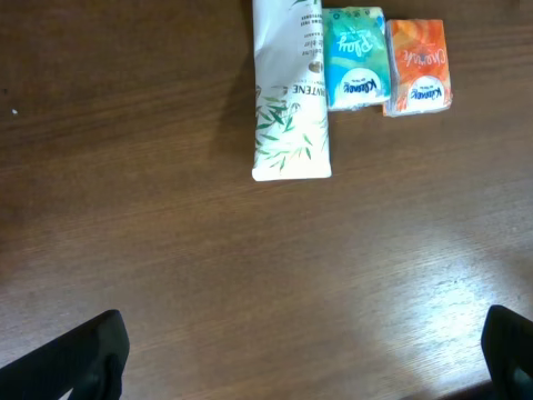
Question: What three-part shift, in the hand's frame, reaches the teal packet seen at (356,71) (metres)? Format: JSON Use signs: + is right and up and forward.
Answer: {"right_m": 0.04, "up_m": 0.04, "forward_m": 0.22}

